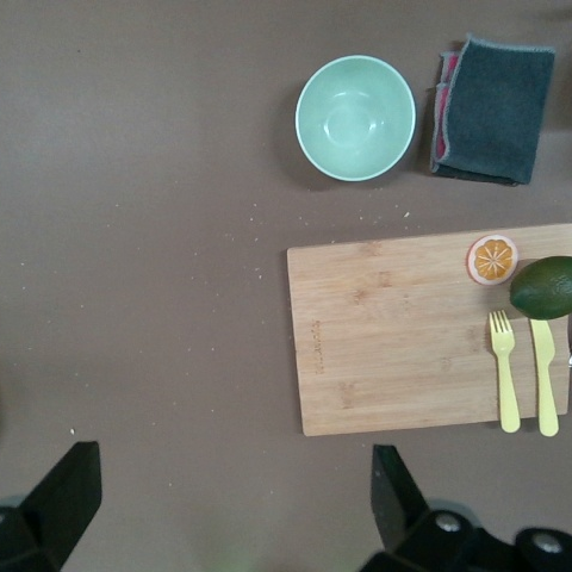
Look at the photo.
Operator: Please work out how wide the green bowl at column 356, row 112 is.
Robot: about 12 centimetres
